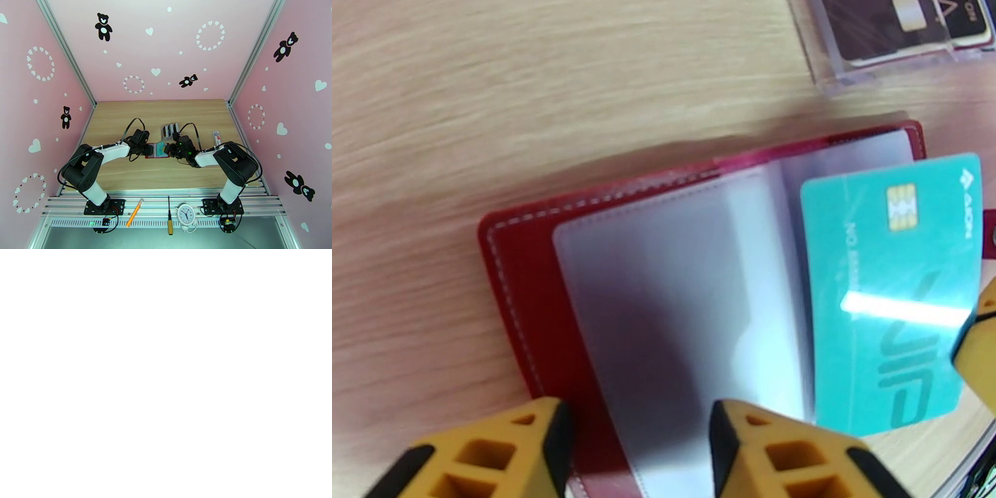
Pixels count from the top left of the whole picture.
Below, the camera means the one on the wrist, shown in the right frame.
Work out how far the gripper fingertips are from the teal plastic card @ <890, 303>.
Something like 7.1 cm.

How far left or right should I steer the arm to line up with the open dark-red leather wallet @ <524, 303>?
Estimate: 2.7 cm left.

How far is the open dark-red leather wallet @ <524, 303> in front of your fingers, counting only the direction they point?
1.1 cm ahead.

